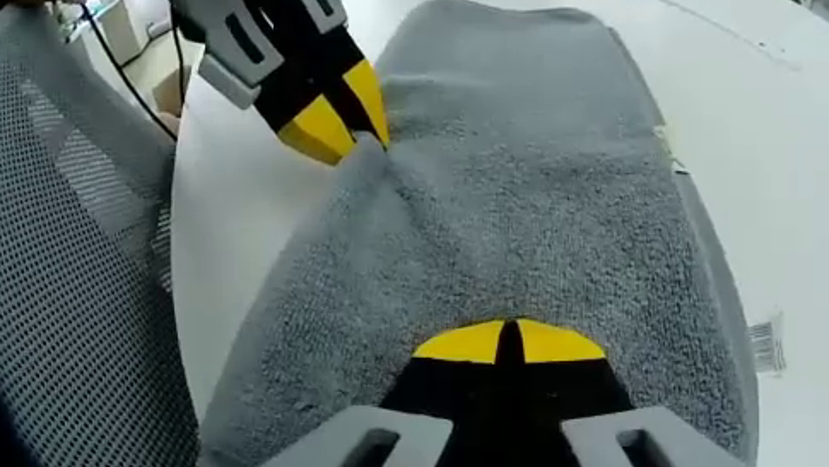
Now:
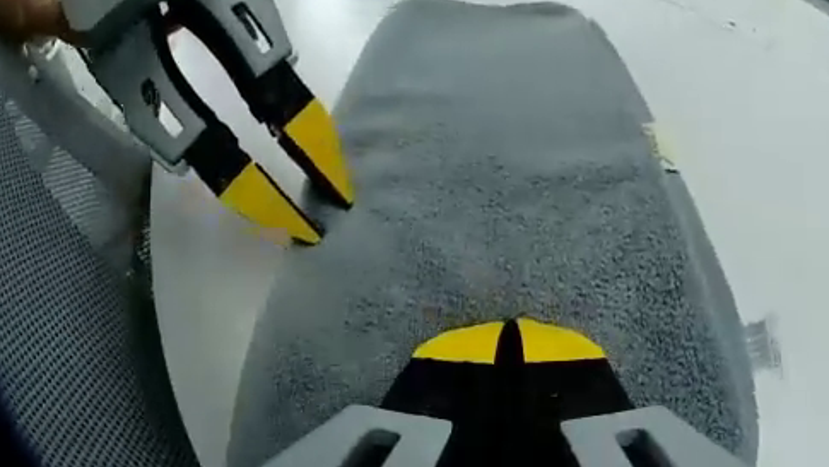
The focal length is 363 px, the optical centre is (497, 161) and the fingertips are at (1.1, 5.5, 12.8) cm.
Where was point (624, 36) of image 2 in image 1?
[643, 45]
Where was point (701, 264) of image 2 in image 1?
[709, 261]
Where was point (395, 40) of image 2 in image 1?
[420, 36]
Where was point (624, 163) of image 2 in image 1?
[636, 160]
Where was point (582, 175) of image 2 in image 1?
[594, 169]
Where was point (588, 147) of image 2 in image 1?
[601, 144]
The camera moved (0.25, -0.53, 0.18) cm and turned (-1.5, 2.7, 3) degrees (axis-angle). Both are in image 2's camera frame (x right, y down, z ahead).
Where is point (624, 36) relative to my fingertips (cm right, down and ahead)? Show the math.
In image 1: (643, 45)
Lens distortion: too large to triangulate
Estimated depth ≈ 30.2 cm
Right of the camera ≈ 11.5 cm
Down from the camera ≈ -11.3 cm
From the fingertips = (right, down, depth) − fingertips = (11.5, -11.3, 30.2) − (1.1, 5.5, 12.8) = (10.4, -16.8, 17.4) cm
Would the fingertips close on that exact spot? no
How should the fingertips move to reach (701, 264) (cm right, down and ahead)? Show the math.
In image 1: (709, 261)
Lens distortion: too large to triangulate
Estimated depth ≈ 13.5 cm
Right of the camera ≈ 8.8 cm
Down from the camera ≈ 4.5 cm
From the fingertips = (right, down, depth) − fingertips = (8.8, 4.5, 13.5) − (1.1, 5.5, 12.8) = (7.7, -1.0, 0.7) cm
Would the fingertips close on that exact spot? no
